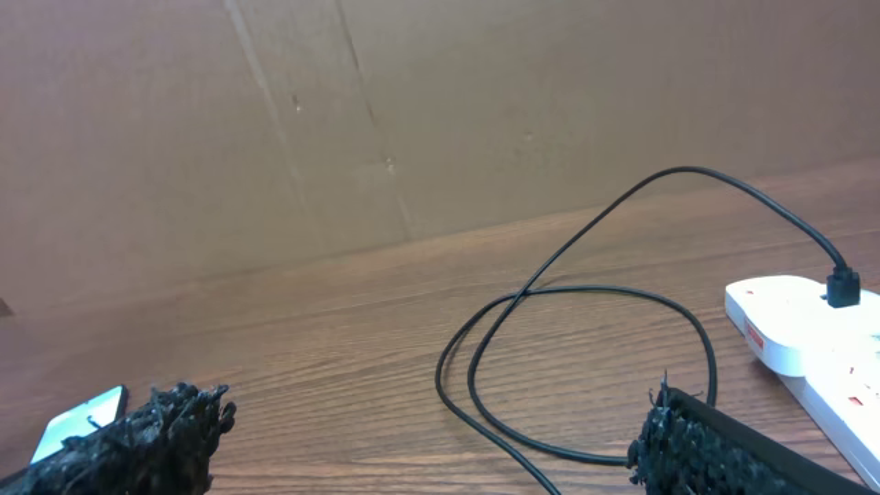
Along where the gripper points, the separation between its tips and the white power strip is fourteen centimetres.
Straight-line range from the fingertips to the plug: twenty-nine centimetres.
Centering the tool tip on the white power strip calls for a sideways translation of twenty-two centimetres right.
